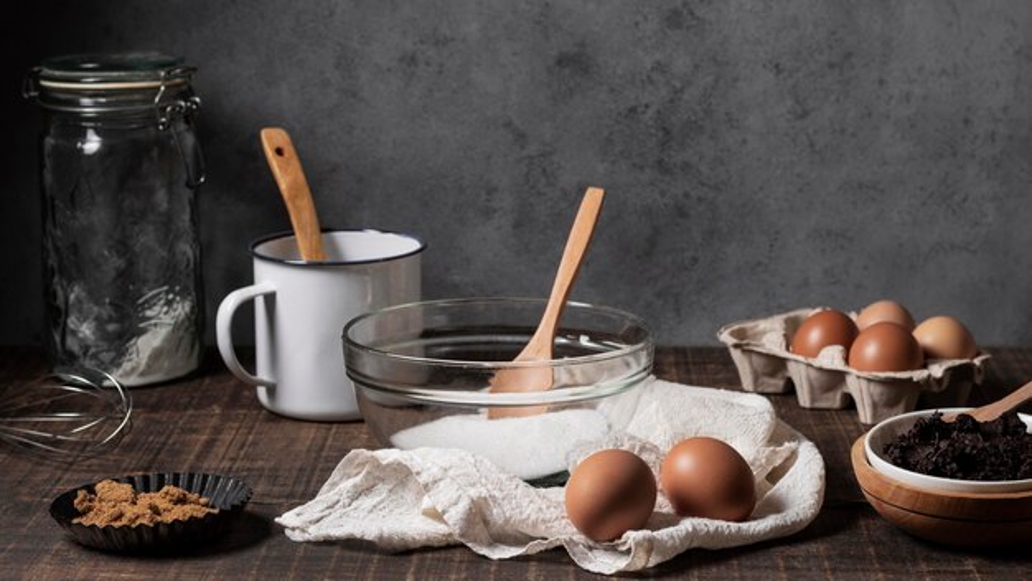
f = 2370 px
- Need depth of the glass jar from the camera. Round it.
- About 1.6 metres
- Need depth of the point at (521, 51) from the camera. Round it.
- About 1.7 metres
- Need depth of the point at (912, 477) from the camera. Round it.
- About 1.3 metres
- Need depth of the crumpled kitchen towel from the camera. Round it.
- About 1.3 metres
